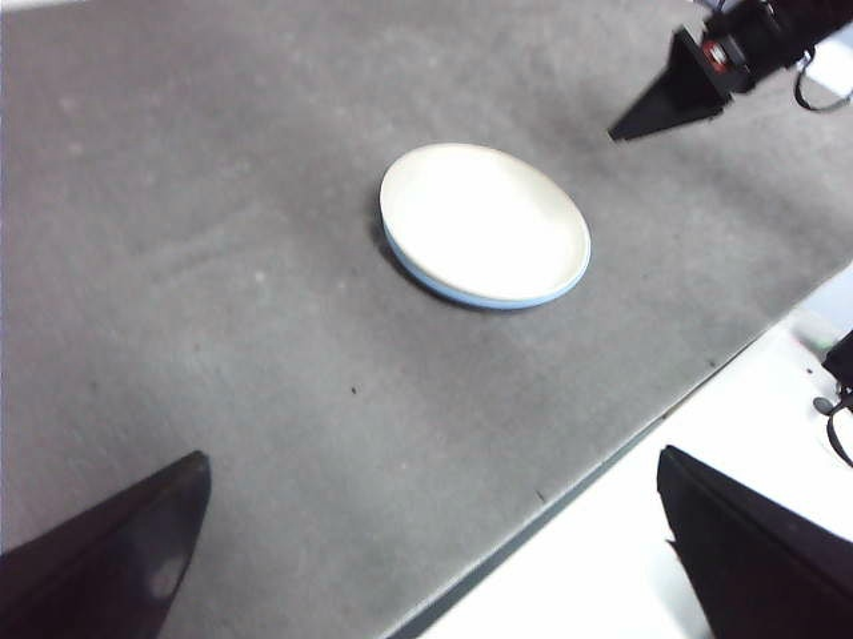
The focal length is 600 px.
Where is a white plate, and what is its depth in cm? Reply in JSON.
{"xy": [481, 226], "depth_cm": 58.2}
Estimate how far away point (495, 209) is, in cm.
59.9
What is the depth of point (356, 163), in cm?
62.5
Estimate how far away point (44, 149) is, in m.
0.556
